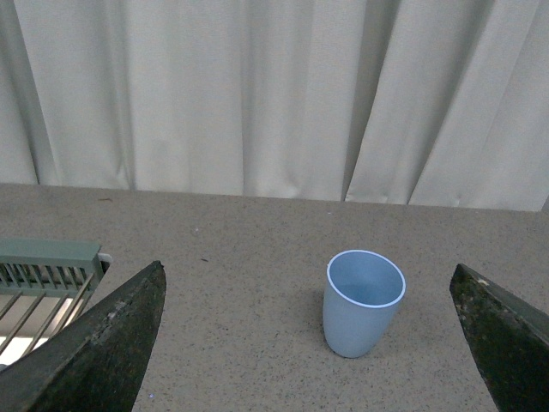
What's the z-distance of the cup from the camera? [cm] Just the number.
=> 32.1
